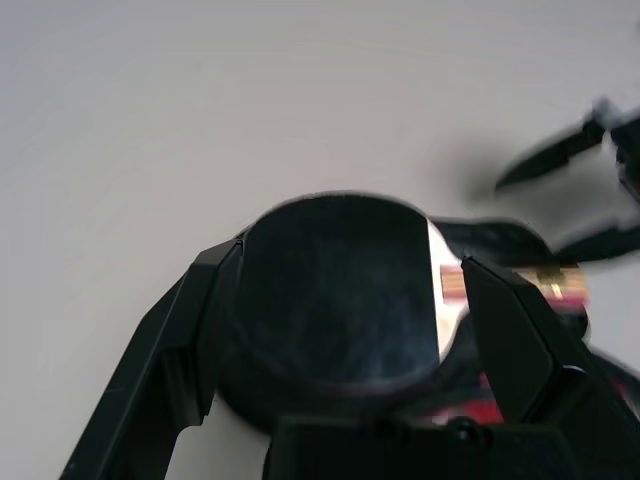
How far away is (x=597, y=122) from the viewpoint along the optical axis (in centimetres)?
28.4

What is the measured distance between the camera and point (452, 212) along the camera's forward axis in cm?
33.3

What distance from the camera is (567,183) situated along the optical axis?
0.36 metres

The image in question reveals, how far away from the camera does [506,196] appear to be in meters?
0.35

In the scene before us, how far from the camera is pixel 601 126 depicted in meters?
0.28

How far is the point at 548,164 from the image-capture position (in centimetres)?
30.1
